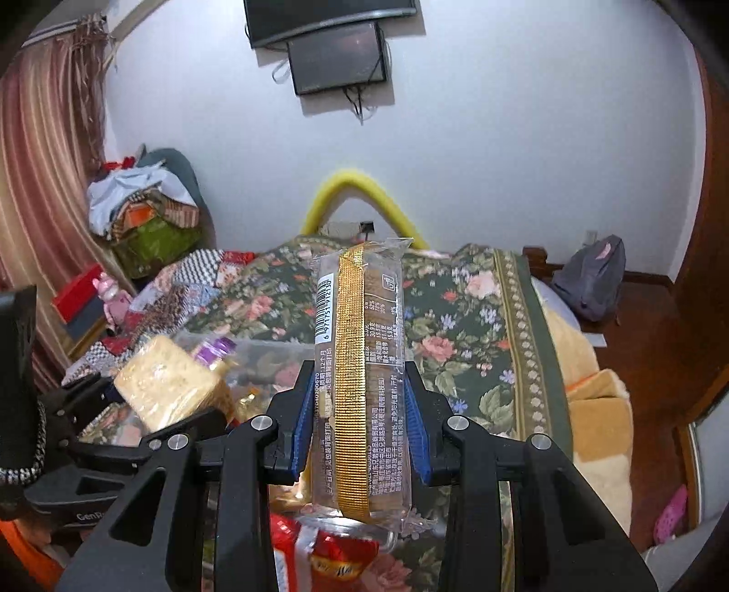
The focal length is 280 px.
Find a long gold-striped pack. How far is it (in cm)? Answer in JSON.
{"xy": [360, 461], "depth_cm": 8.3}
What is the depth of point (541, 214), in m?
1.110
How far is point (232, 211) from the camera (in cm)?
146.2
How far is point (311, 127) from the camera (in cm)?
109.7
